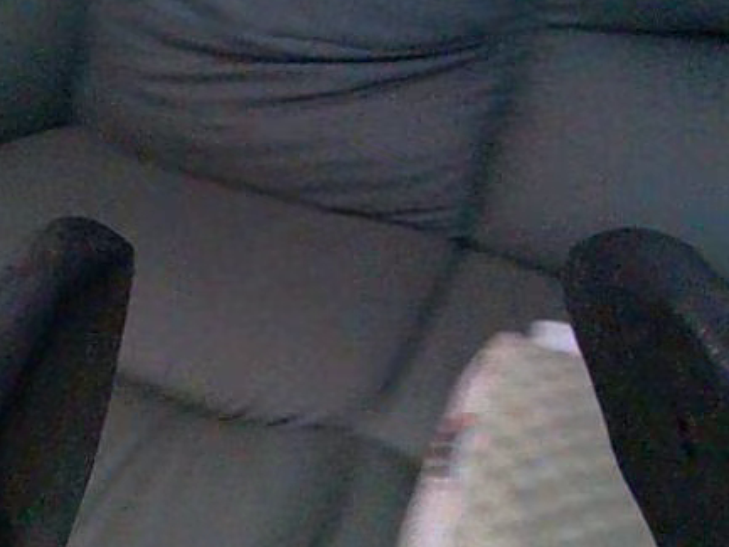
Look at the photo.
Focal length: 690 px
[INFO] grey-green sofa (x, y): (268, 123)
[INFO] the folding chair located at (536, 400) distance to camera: Not found.
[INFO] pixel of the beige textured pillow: (519, 529)
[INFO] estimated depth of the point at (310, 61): 719 millimeters.
